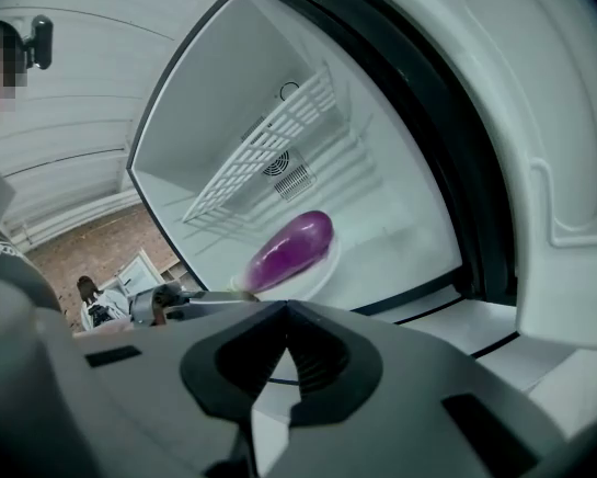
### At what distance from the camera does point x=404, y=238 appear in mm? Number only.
222

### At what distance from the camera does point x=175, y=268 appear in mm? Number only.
2194

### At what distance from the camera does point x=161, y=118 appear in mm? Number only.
178

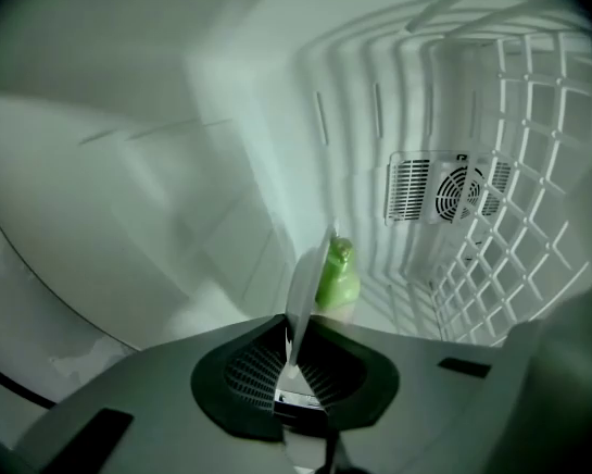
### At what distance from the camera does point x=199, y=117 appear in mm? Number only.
84

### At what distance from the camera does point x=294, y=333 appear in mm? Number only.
90

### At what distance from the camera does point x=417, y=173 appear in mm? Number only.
163

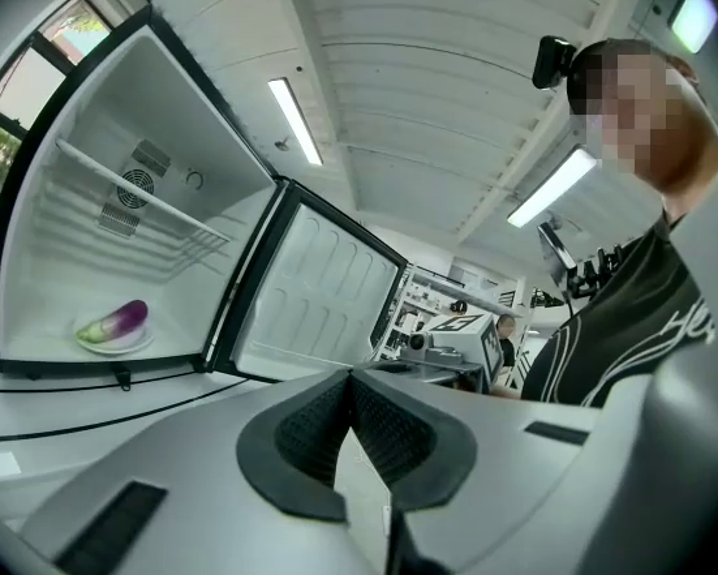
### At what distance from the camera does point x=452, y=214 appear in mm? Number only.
2737

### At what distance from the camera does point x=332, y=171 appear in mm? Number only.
2726

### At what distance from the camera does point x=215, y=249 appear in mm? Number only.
367

